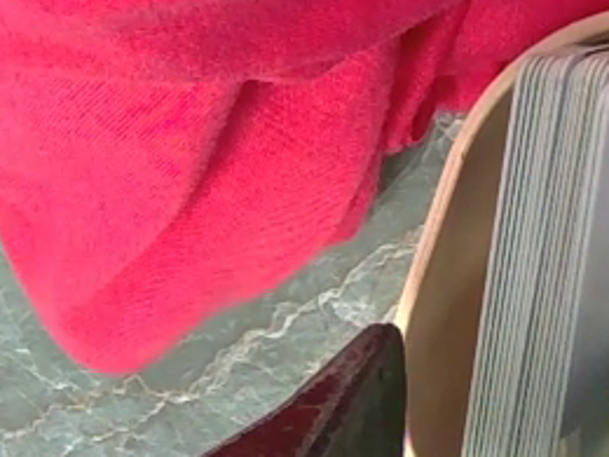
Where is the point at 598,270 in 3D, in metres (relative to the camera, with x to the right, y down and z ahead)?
(0.039, 0.006, 0.129)

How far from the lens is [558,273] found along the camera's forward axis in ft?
0.420

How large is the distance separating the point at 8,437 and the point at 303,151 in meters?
0.162

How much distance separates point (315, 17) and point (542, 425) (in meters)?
0.062

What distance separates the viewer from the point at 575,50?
0.127 meters

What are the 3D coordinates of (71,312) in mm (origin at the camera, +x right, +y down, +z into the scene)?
(-42, 16, 207)

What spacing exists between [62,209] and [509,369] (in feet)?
0.296

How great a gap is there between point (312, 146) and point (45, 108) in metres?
0.039

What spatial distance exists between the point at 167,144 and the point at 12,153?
0.134 feet

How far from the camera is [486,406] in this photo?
139 mm

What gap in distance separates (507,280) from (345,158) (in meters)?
0.041

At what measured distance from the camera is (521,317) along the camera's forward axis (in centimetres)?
13.2

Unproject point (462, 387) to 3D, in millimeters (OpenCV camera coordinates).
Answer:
(25, 26, 161)

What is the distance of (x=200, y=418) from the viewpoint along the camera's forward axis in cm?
25.1

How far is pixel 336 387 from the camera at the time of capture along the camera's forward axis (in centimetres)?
11.5

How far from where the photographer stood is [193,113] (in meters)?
0.144

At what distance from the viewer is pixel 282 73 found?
12.6cm

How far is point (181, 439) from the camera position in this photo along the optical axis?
0.842 ft
